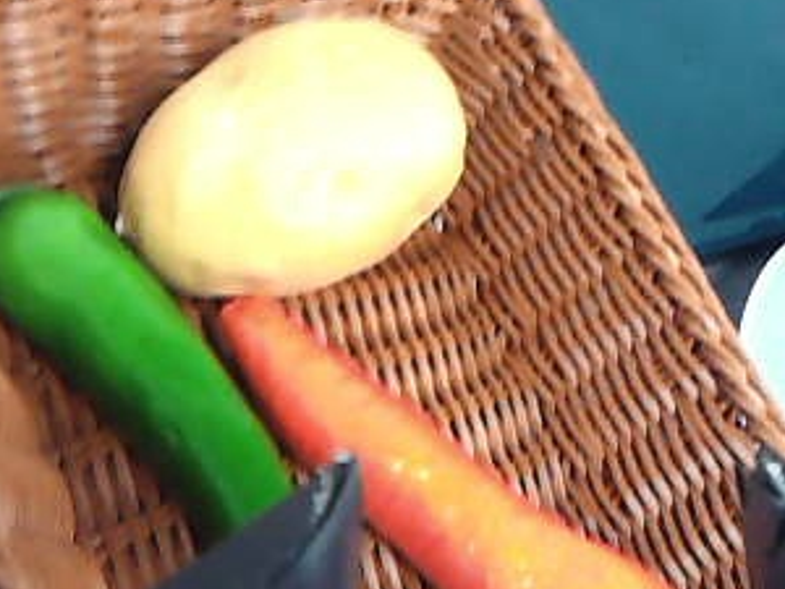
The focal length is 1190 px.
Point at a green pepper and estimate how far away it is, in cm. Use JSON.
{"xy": [116, 339], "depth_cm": 26.5}
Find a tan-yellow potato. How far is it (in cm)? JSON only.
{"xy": [296, 158], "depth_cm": 27.9}
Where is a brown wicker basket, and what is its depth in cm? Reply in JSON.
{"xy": [563, 153], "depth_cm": 34.2}
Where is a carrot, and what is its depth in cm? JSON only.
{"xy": [469, 524], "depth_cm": 27.6}
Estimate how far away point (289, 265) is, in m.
0.288
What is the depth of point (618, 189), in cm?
33.1
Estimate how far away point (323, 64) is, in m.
0.291
